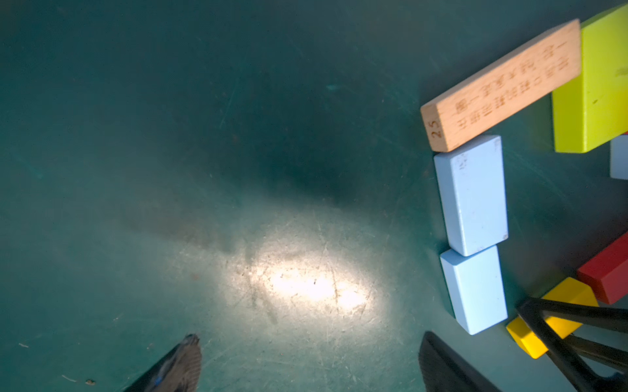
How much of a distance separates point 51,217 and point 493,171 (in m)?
0.231

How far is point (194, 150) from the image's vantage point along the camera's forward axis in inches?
4.33

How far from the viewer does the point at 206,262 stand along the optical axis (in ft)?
0.420

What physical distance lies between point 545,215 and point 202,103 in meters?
0.220

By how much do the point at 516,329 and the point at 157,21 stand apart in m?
0.286

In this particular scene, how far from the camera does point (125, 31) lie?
0.093m

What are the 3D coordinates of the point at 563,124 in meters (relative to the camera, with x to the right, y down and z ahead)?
(0.143, -0.042, 0.125)

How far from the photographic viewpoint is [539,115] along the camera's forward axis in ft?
0.416

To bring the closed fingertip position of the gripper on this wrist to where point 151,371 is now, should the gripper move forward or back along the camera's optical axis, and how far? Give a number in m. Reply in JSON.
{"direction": "back", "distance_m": 0.026}

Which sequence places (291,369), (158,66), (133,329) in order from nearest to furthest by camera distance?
(158,66) < (133,329) < (291,369)

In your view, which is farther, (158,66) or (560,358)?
(560,358)

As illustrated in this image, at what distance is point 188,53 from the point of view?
0.098 meters

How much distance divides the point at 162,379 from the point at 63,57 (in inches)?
5.00

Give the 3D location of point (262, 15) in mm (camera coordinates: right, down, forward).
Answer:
(-22, -78, 97)

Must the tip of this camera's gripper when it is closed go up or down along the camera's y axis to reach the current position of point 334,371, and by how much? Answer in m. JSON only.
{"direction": "down", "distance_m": 0.069}

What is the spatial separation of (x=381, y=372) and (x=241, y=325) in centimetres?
11.6

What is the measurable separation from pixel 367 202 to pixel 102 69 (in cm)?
14.0

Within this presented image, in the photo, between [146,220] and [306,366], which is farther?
[306,366]

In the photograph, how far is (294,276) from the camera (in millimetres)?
138

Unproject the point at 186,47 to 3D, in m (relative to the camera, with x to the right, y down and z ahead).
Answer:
(-0.056, -0.065, 0.097)

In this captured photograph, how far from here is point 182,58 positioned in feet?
0.323

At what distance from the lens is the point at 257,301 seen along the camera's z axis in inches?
5.50

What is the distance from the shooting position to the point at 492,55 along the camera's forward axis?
11.4cm

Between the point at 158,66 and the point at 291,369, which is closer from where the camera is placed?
the point at 158,66

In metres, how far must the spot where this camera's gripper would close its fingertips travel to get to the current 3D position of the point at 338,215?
0.058

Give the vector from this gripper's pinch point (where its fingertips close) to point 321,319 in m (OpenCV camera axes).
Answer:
(0.006, 0.024, 0.055)

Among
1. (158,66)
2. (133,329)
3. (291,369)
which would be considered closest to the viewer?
(158,66)
